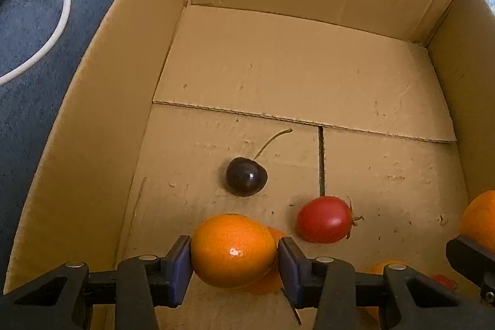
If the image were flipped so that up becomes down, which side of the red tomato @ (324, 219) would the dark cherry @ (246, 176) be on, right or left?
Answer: left
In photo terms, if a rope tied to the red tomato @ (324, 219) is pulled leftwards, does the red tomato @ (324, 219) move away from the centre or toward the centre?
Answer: toward the centre
